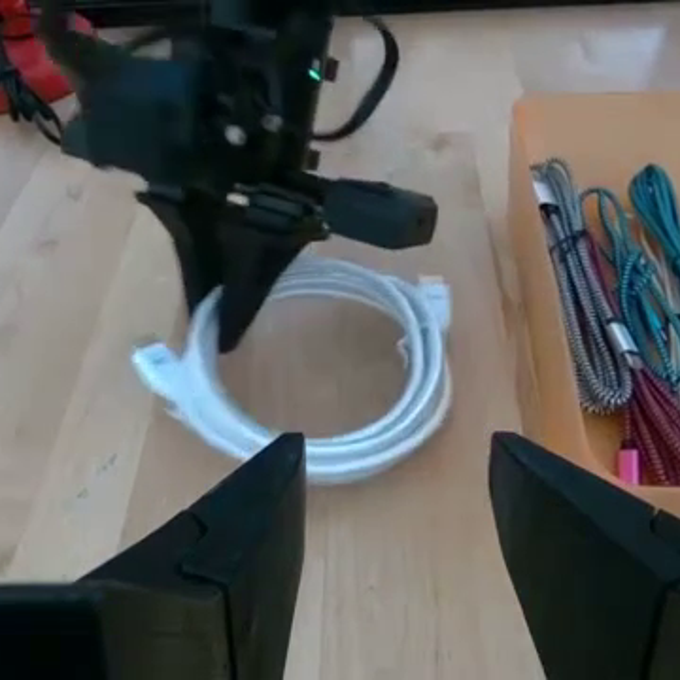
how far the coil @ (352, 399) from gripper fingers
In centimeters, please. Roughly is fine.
21 cm
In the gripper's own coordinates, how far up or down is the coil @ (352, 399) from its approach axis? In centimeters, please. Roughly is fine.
8 cm down
